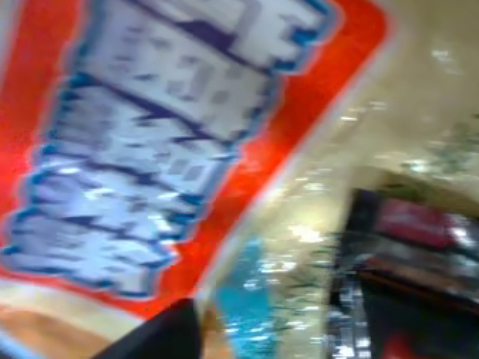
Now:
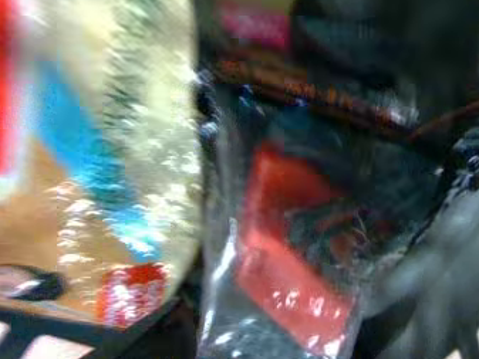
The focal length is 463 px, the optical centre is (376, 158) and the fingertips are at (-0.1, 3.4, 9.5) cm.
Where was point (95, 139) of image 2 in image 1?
[267, 316]
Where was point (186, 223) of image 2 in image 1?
out of view
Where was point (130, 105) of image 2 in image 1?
[311, 291]
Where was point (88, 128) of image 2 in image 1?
[265, 305]
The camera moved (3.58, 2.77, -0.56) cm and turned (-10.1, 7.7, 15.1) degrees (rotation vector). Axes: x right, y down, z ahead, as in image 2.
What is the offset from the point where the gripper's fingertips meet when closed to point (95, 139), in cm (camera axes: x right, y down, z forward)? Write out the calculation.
Match in image 1: (267, 316)
Lens distortion: small
With the camera's turn undone = (267, 316) rotated by (10.1, -7.7, -15.1) degrees = (241, 264)
Parallax in x = 241 − 95 = 146 px
Pixels from centre = 241 − 376 = -135 px
Depth = (focal length × move right − pixels from centre × move ahead) ÷ parallax = (463 × 3.58 − (-135) × (-0.56)) ÷ 146 = (1657.54 − 75.6) ÷ 146 = 1581.94 ÷ 146 = 10.8 cm
Right of the camera = (x − centre x) × depth ÷ focal length = (95 − 376) × 10.8 ÷ 463 = -6.6 cm
Down from the camera = (y − centre y) × depth ÷ focal length = (139 − 158) × 10.8 ÷ 463 = -0.4 cm
From the fingertips = (right, down, depth) − fingertips = (-6.6, -0.4, 10.8) − (-0.1, 3.4, 9.5) = (-6.5, -3.8, 1.3) cm
Is that point where the fingertips would close? no
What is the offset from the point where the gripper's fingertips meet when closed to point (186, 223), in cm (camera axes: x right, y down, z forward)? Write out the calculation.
Match in image 1: out of view, so can't triangulate
Depth ≈ 13.2 cm
Right of the camera = (x − centre x) × depth ÷ focal length = (186 − 376) × 13.2 ÷ 463 = -5.4 cm
Down from the camera = (y − centre y) × depth ÷ focal length = (223 − 158) × 13.2 ÷ 463 = 1.9 cm
From the fingertips = (right, down, depth) − fingertips = (-5.4, 1.9, 13.2) − (-0.1, 3.4, 9.5) = (-5.3, -1.5, 3.7) cm
Is that point where the fingertips would close? no
